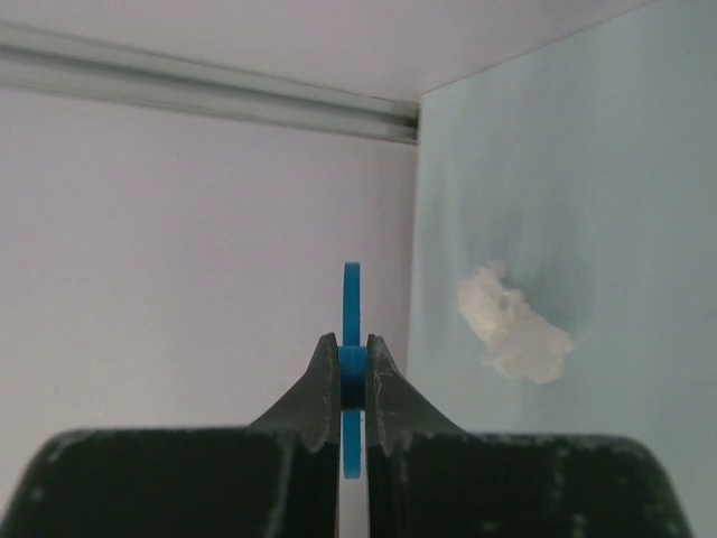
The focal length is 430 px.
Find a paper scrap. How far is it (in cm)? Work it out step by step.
Position in the image: (513, 325)
Edge pixels: (462, 281), (555, 378)
Span in the image = sqrt((555 - 462)^2 + (378 - 281)^2) = 134 px
Physical span: about 7.4 cm
Distance from the camera = focal length * physical span / span in the image = 430 * 7.4 / 134 = 23.7 cm
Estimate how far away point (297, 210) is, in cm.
36.6
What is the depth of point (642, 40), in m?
0.187
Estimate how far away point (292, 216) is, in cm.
36.5
